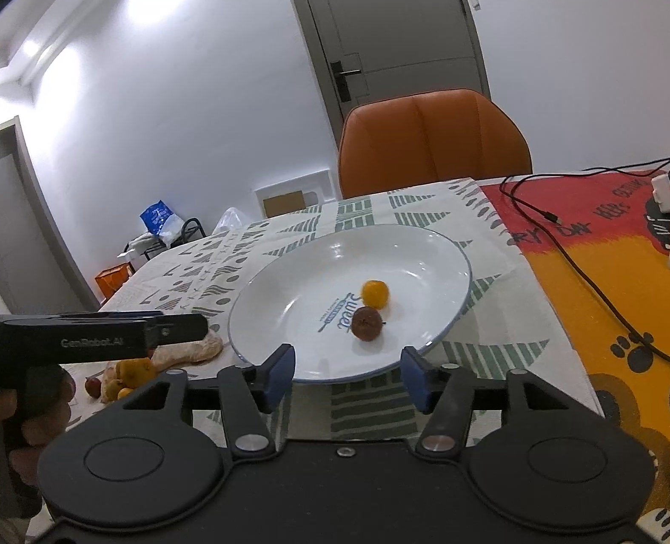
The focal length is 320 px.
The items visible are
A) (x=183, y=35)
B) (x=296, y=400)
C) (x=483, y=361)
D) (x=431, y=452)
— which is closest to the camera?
(x=431, y=452)

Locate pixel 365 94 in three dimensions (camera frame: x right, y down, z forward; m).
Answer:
(0.151, -0.930, 1.468)

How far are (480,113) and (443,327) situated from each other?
0.694 metres

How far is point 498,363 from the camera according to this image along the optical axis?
188 millimetres

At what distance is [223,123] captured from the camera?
161.4 centimetres

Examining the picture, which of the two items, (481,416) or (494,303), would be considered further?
(494,303)

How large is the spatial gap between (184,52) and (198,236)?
3.943 ft

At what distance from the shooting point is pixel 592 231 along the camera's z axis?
281 mm

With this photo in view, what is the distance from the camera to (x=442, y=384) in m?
0.088

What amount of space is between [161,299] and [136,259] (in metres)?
1.974

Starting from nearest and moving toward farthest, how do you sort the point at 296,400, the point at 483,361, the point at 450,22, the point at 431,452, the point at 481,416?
the point at 431,452
the point at 481,416
the point at 483,361
the point at 296,400
the point at 450,22

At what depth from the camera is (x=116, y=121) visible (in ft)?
5.236

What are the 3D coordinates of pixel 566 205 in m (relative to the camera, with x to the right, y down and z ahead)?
(0.319, -0.094, 0.347)

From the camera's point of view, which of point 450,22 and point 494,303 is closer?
point 494,303

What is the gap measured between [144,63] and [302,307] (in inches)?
82.25

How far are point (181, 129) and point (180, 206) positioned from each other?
52.2 centimetres

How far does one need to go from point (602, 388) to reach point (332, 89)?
5.574 feet

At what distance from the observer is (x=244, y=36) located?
1.329 metres

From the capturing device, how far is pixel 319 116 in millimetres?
1560

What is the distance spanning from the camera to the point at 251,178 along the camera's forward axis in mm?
1782

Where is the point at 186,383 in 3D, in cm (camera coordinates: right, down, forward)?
(-4.3, 3.2, 8.0)

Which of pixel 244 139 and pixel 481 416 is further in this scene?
pixel 244 139

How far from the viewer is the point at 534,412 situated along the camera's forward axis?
5.9 cm
